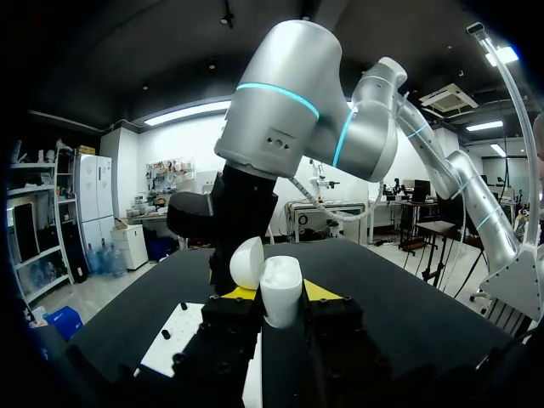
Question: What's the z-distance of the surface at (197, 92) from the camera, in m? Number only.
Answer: 2.29

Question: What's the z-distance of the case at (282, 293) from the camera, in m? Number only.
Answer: 0.11

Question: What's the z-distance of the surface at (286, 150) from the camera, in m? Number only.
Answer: 0.16

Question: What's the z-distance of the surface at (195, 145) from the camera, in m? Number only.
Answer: 2.85

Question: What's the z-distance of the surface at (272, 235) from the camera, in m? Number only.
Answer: 3.09

